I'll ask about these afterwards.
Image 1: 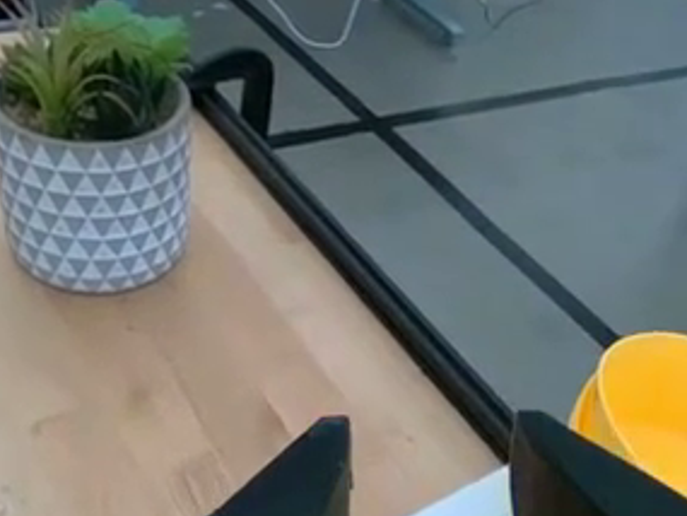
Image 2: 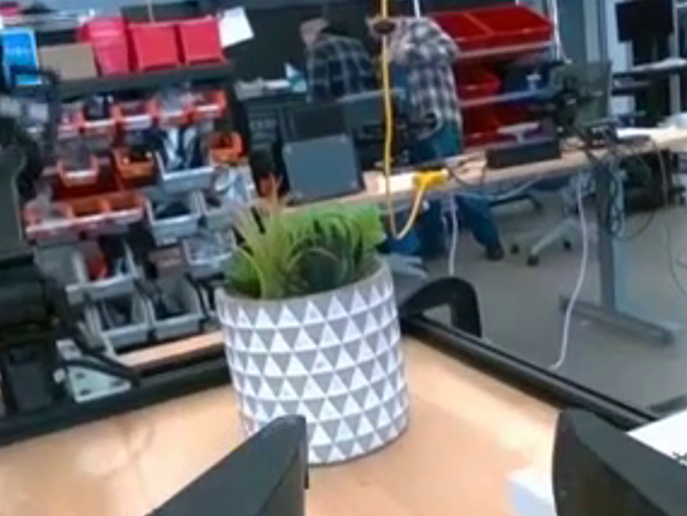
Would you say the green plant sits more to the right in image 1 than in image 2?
No.

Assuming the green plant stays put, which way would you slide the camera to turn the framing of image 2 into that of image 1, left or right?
Right.

